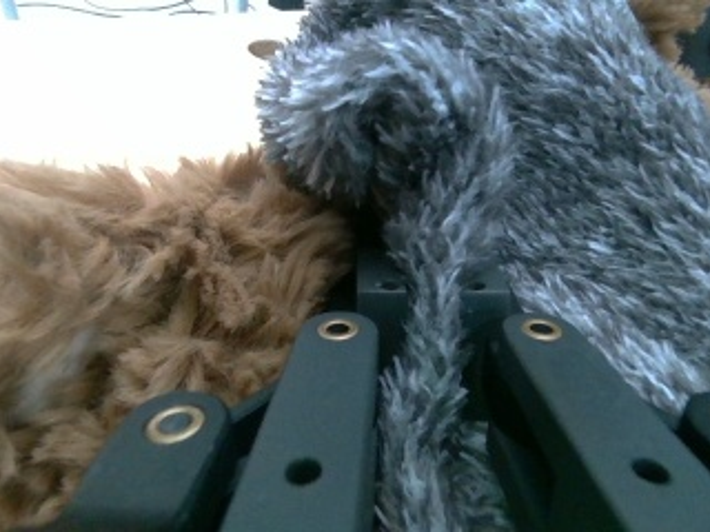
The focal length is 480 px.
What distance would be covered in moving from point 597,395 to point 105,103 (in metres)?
0.327

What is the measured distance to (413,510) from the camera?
7.3cm

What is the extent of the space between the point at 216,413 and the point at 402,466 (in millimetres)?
31

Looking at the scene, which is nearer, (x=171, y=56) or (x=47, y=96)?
(x=47, y=96)

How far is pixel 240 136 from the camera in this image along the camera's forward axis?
0.304 meters

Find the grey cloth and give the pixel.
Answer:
[600, 209]

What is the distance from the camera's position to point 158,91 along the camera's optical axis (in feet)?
1.065

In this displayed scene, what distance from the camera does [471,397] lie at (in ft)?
0.275

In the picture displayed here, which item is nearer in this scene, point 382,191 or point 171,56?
point 382,191

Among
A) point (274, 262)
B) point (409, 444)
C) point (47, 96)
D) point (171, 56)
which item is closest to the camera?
point (409, 444)

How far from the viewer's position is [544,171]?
4.29 inches

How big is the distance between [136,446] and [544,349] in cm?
5.6

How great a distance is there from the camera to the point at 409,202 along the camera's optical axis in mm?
93

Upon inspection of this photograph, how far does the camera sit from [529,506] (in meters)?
0.064

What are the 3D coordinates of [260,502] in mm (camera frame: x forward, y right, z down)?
(49, -9, 24)

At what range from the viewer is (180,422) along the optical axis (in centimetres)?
6.4

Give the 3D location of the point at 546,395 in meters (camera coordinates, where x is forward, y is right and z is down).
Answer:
(0.061, 0.025, 0.017)

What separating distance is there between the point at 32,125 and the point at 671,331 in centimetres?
31.6
